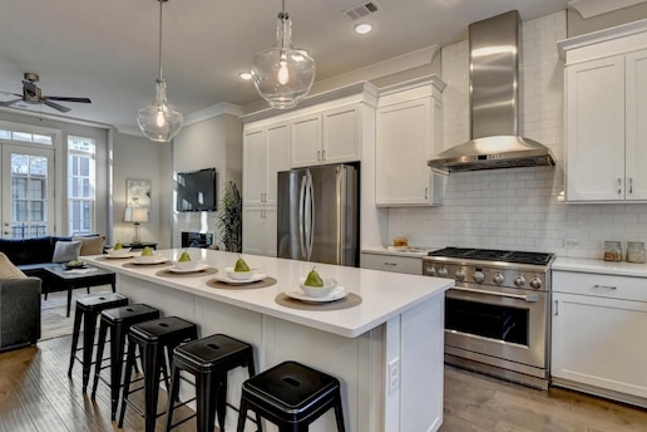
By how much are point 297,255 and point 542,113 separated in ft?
8.88

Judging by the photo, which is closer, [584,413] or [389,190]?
[584,413]

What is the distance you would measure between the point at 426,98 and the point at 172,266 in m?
2.78

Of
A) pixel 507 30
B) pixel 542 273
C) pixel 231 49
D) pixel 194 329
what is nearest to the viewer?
pixel 194 329

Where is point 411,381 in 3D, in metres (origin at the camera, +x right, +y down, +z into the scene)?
(0.40, 0.76, 1.62)

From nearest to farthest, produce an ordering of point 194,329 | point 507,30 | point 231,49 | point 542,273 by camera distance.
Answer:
point 194,329
point 542,273
point 507,30
point 231,49

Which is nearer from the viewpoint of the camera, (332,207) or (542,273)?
(542,273)

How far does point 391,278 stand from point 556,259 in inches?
70.0

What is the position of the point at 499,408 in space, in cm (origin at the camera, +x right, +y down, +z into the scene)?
(117, 128, 236)

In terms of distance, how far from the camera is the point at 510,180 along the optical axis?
10.9ft

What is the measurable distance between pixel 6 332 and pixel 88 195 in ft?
14.6

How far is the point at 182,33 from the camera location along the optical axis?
339 centimetres

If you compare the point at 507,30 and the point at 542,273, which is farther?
the point at 507,30

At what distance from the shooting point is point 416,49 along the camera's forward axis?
148 inches

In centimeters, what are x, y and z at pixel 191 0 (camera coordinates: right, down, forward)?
(-110, -177, 286)

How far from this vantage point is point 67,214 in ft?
21.5

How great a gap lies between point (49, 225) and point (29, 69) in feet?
10.8

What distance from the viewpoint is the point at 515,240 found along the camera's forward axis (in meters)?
3.29

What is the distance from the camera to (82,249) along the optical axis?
5.79 meters

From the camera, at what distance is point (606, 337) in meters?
2.43

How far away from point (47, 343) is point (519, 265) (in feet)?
14.2

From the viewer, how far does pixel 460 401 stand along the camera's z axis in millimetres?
2445

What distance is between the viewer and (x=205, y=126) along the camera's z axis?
6009 millimetres
